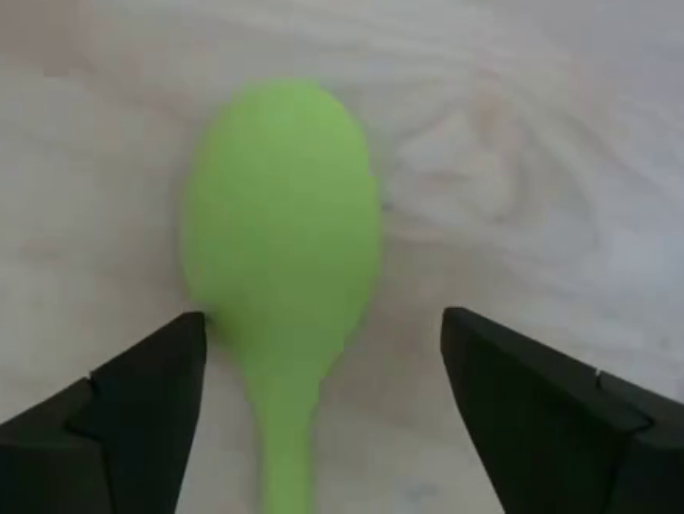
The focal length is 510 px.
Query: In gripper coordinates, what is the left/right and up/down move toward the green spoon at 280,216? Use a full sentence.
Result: The sideways and vertical offset from the gripper's axis to the green spoon at 280,216 is 0.8 cm left and 2.1 cm up.
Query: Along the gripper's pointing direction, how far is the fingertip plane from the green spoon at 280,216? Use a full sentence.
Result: Measured along the approach axis, the fingertips are short of the green spoon at 280,216 by 1.4 cm.
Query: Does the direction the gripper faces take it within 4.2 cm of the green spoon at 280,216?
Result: Yes
